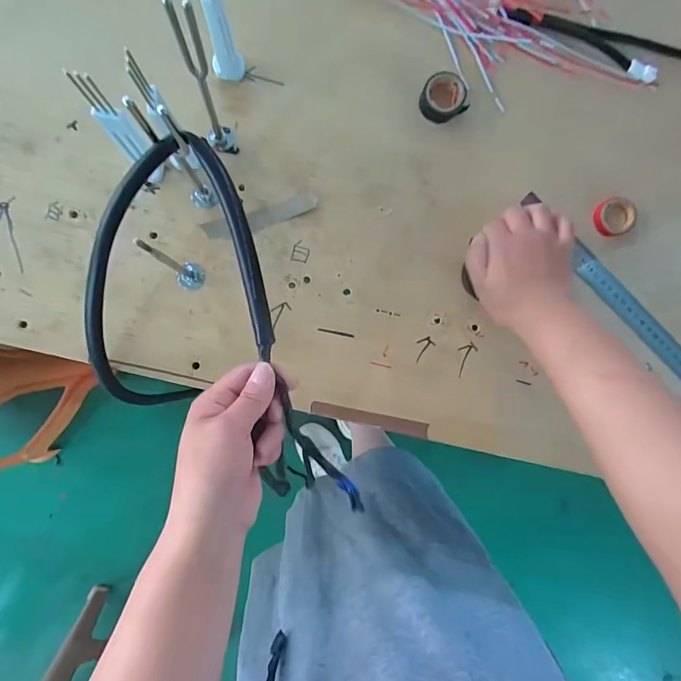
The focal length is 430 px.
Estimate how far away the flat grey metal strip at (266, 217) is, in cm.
41.5
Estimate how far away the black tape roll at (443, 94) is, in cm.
42.3
